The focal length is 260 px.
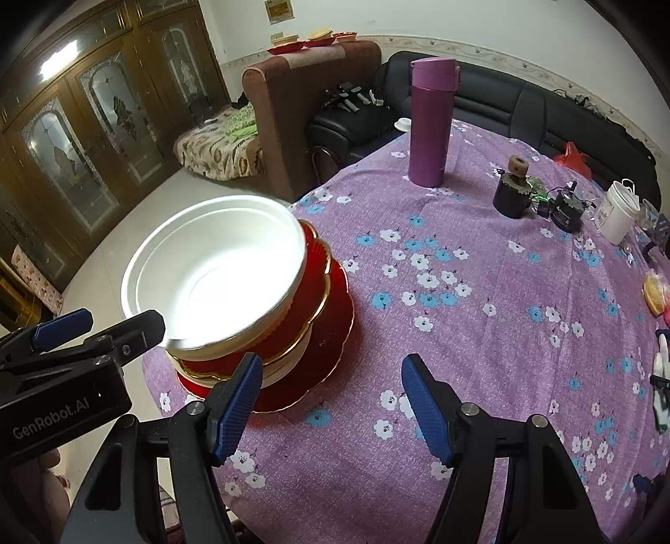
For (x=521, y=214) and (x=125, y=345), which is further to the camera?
(x=521, y=214)

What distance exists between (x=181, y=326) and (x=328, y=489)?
0.192 meters

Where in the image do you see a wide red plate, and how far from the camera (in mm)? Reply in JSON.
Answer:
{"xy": [330, 334], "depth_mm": 226}

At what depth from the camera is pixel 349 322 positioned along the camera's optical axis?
0.229 meters

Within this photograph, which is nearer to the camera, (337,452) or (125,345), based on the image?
(125,345)

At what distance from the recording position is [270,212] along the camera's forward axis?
206 millimetres

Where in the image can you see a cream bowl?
[288, 363]

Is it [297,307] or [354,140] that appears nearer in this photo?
[297,307]

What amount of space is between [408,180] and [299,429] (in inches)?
15.90

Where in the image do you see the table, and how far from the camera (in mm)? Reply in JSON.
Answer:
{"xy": [481, 318], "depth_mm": 254}

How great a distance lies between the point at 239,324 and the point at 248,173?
1620mm

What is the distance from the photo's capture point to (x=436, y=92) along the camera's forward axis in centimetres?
24.6

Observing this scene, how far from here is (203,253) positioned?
215 millimetres

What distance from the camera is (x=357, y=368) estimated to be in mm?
246

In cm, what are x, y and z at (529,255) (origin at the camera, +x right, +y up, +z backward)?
(28.1, 4.7, -28.2)

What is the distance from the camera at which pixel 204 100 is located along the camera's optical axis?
7.111ft

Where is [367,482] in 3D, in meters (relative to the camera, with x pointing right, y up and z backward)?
(0.032, -0.175, -0.182)

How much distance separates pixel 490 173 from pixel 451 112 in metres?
0.187

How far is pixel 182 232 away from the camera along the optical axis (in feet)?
0.671

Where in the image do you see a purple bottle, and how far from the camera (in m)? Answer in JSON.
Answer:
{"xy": [430, 121], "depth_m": 0.290}

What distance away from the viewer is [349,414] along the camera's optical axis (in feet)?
0.727
